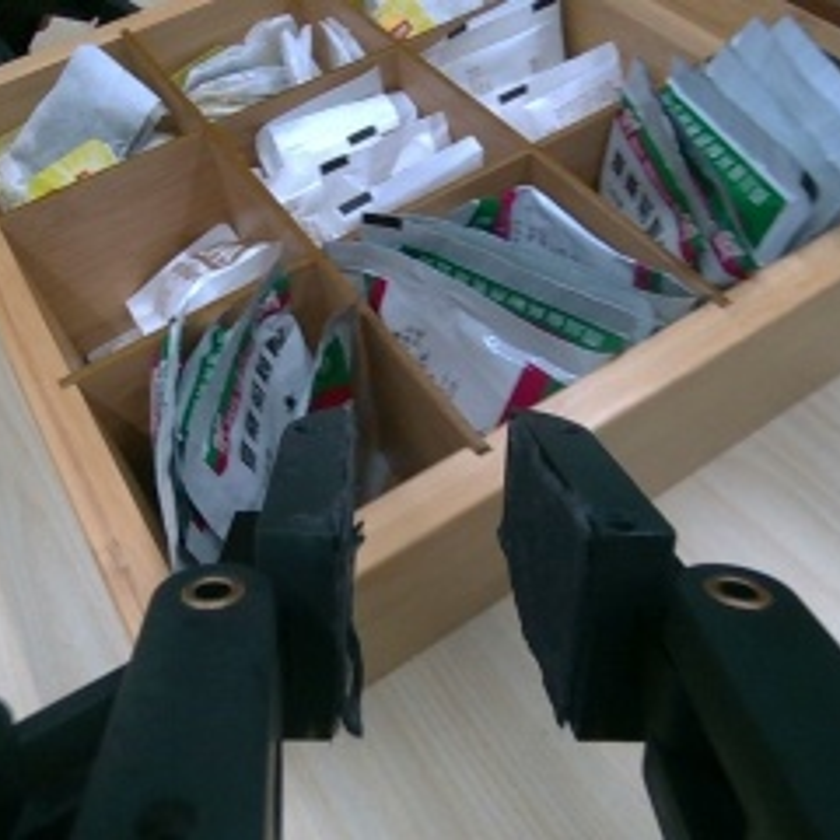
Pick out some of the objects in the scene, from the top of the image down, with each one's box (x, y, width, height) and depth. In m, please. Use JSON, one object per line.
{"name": "white paper packet", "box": [434, 7, 133, 91], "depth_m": 0.261}
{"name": "white paper packet", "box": [483, 42, 140, 98], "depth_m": 0.249}
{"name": "white paper packet", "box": [256, 91, 160, 84], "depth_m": 0.242}
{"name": "white paper packet", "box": [298, 136, 185, 106], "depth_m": 0.203}

